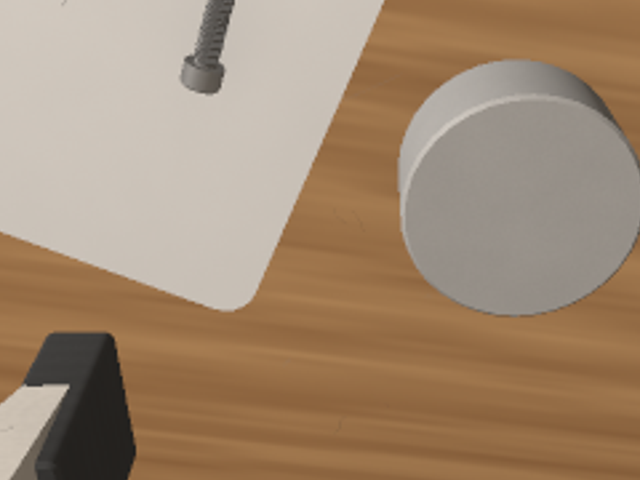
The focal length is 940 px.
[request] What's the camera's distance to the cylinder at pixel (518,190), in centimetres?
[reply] Approx. 20.4 cm
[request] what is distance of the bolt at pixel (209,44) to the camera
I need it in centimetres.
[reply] Approx. 21.2 cm
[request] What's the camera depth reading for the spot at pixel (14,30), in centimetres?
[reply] Approx. 22.0 cm
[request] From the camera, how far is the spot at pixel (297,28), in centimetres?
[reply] Approx. 21.6 cm
